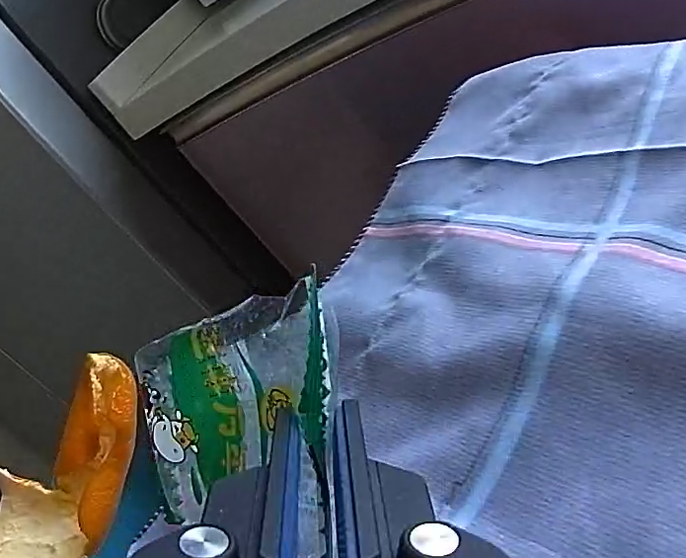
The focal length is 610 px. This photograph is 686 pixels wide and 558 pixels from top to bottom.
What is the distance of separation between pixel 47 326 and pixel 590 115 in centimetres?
85.2

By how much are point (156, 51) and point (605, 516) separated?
2.350ft

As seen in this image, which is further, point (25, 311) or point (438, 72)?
point (25, 311)

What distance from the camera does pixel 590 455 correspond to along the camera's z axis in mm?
165

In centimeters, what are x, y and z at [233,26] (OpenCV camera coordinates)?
(-10.7, -25.2, 56.1)

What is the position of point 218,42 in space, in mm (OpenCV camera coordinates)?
(-119, -229, 547)

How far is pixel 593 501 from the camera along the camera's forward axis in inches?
6.12

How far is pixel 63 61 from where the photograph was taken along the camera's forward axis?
24.21 inches

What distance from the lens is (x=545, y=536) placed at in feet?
0.52

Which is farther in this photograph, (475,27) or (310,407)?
(475,27)

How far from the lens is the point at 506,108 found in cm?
30.8

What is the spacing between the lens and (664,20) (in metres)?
0.42

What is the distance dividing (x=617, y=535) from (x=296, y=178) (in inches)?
22.15

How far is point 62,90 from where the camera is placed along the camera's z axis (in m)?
0.61

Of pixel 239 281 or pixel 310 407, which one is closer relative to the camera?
pixel 310 407

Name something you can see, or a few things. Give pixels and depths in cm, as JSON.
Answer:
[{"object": "peel", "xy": [95, 463], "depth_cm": 17.5}]

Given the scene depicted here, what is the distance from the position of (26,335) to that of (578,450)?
958mm

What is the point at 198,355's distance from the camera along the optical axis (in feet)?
0.48
